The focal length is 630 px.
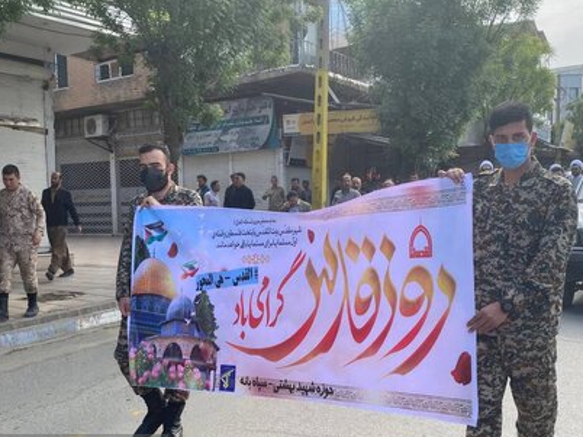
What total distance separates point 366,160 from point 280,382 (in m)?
21.6

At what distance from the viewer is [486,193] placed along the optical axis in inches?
112

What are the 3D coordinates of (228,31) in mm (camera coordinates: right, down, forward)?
(-909, -2687, 9234)

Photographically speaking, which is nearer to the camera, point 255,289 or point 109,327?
point 255,289

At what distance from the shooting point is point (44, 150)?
43.0ft

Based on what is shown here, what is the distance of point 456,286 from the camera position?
9.03 feet

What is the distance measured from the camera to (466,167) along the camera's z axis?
95.2 ft

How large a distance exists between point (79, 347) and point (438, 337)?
200 inches

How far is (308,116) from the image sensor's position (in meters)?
17.2

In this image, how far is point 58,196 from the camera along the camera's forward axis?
1117 cm

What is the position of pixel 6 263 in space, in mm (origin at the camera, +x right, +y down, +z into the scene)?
(-3340, 532, 7333)

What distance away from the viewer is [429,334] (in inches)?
109

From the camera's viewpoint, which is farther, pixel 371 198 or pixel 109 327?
pixel 109 327

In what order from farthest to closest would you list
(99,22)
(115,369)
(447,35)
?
(447,35) → (99,22) → (115,369)

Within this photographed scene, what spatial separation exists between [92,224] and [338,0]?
40.0ft

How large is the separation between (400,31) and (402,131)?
262 cm

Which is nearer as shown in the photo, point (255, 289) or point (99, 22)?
point (255, 289)

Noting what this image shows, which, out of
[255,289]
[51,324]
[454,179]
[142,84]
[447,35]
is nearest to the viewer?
[454,179]

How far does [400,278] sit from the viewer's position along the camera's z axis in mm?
2902

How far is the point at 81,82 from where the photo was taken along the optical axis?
23798mm

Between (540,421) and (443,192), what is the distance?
1.13 meters

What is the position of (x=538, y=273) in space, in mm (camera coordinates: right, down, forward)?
(1046, 234, 2627)

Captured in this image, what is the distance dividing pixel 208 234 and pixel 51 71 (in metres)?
11.1
